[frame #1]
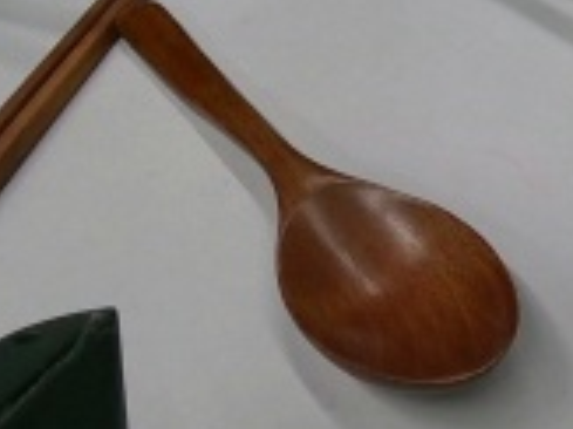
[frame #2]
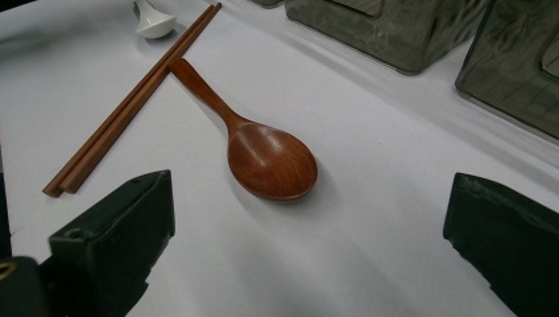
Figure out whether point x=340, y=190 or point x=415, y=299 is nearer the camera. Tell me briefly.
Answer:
Point x=415, y=299, I think.
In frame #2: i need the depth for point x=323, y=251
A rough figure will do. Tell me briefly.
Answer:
I'd estimate 134 millimeters.
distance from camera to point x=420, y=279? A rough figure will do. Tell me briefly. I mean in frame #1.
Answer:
Maybe 146 millimeters.
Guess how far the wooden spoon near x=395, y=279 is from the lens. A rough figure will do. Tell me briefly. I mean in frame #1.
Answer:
I'd estimate 148 millimeters.
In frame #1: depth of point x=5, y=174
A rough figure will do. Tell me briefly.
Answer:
Point x=5, y=174 sits about 225 millimeters away.
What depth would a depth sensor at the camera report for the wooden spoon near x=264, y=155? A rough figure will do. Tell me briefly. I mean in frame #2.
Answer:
152 millimeters or so.
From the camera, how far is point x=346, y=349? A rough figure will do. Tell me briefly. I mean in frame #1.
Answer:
That's 148 millimeters.
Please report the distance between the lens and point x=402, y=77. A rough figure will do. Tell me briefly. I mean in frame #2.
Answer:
The depth is 204 millimeters.
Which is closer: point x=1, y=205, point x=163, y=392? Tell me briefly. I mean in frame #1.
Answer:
point x=163, y=392
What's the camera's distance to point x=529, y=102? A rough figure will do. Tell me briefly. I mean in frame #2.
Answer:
Around 156 millimeters.
